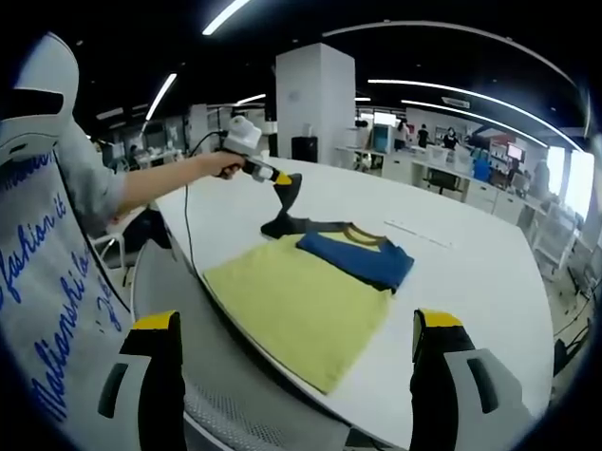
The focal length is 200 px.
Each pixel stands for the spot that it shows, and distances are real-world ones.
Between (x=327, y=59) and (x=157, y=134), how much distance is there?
546.9 cm

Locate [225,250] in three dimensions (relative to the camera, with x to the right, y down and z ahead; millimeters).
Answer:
(-208, 68, 524)

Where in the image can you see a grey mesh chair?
[234,402]

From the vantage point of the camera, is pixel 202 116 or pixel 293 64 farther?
pixel 202 116

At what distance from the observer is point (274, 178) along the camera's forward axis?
44.7cm

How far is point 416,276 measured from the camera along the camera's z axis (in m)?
0.418

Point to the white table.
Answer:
[471,283]

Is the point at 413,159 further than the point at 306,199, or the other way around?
the point at 413,159

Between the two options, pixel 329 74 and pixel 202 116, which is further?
pixel 202 116

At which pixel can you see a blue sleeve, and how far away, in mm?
[362, 259], 477 mm

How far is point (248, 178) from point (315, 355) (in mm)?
1090

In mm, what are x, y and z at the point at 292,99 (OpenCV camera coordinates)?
(-125, -2132, 2905)

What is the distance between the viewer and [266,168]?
42.1 cm

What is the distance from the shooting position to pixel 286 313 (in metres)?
0.343

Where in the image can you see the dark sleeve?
(284,207)

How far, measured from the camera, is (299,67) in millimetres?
2547

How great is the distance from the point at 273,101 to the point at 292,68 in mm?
811

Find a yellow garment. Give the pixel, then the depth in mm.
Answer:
(300, 302), 368 mm

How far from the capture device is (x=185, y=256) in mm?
494

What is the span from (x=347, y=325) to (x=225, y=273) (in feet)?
0.952

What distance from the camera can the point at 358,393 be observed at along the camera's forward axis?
0.663 ft

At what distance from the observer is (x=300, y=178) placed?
1.620 feet
